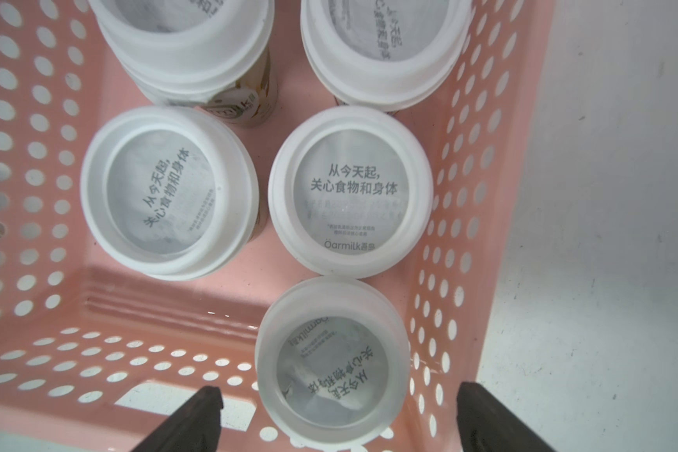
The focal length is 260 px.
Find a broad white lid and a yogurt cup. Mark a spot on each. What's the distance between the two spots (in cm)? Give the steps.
Broad white lid: at (351, 139), depth ≈ 11.2 cm
Yogurt cup: at (382, 47), depth ≈ 11.1 cm
Gap in the image plane ≈ 3.8 cm
Depth gap = 11.2 − 11.1 = 0.1 cm
Distance = √(gap in the image plane² + depth gap²) = √(3.8² + 0.1²) = 3.8 cm
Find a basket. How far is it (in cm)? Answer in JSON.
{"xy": [55, 328], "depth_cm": 17.2}
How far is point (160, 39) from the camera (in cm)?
10.1
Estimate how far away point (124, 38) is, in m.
0.100
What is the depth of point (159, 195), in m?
0.116
